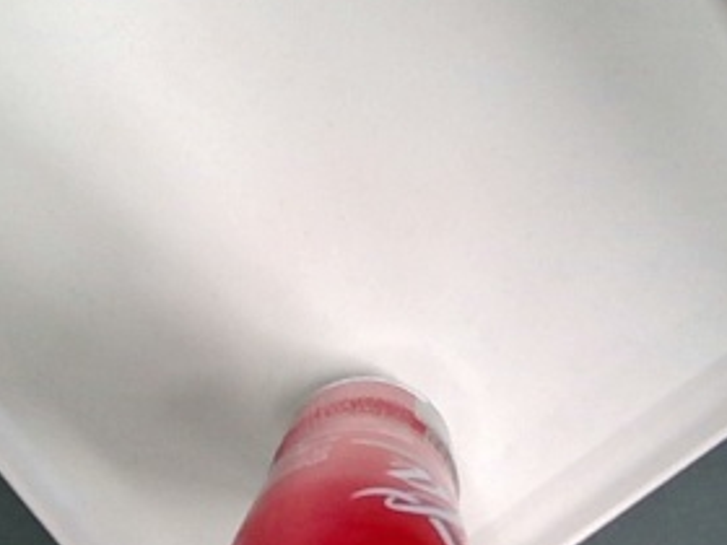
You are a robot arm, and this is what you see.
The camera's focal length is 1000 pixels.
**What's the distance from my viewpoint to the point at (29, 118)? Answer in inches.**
Roughly 11.6 inches

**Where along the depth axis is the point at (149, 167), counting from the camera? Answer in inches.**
Roughly 11.8 inches

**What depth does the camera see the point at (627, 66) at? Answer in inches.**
Roughly 12.3 inches

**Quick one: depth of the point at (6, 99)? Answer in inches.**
Roughly 11.6 inches

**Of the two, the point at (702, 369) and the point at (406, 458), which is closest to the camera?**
The point at (406, 458)

